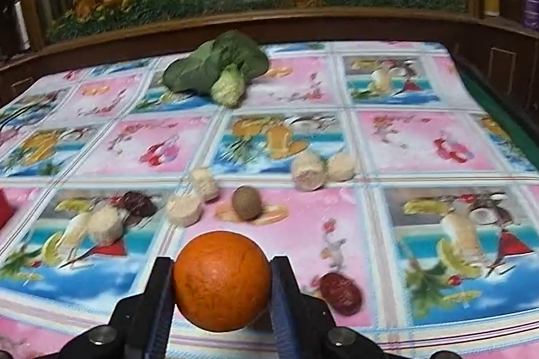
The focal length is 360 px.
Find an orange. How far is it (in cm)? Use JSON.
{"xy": [221, 271], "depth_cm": 10.1}
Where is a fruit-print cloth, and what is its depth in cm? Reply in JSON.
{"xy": [463, 255], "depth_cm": 19.2}
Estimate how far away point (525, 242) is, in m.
0.185
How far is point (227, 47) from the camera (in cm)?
44.1
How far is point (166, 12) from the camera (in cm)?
126.9
